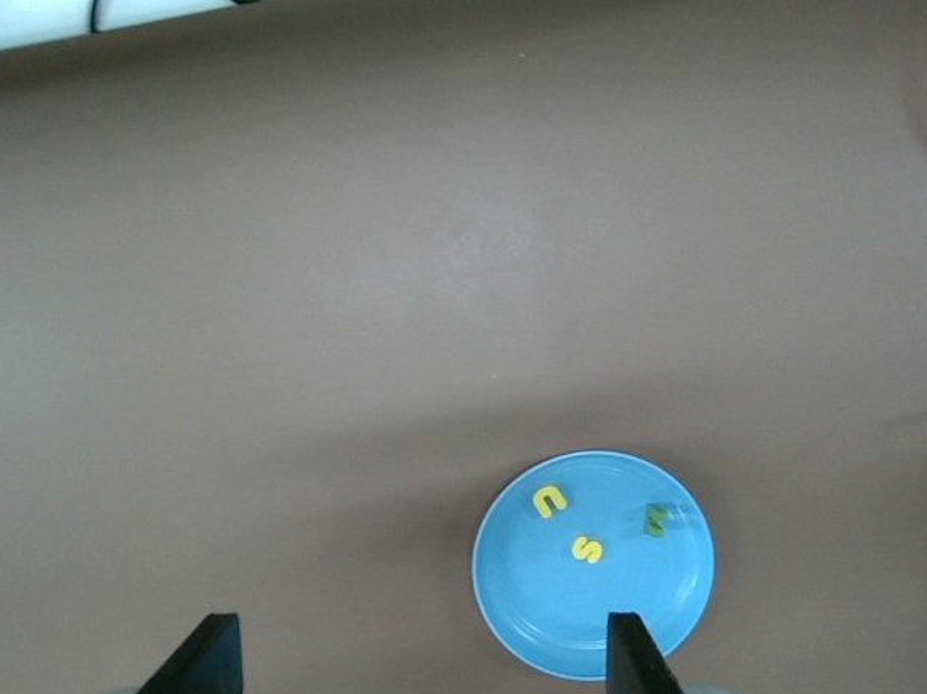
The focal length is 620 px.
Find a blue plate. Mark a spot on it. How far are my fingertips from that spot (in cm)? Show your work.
Where the fingertips would meet: at (426, 626), depth ~ 16.4 cm
Blue plate: at (594, 536), depth ~ 52.3 cm
Ahead = object depth - fingertip depth = 52.3 - 16.4 = 35.9 cm
Right of the fingertips ~ 11.9 cm
Down from the fingertips ~ 5.9 cm
Straight-line distance = sqrt(ahead**2 + right**2 + down**2) = sqrt(35.9**2 + 11.9**2 + 5.9**2) = 38.3 cm
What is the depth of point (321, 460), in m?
0.526
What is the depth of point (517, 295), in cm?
50.8
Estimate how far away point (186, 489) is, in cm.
53.1
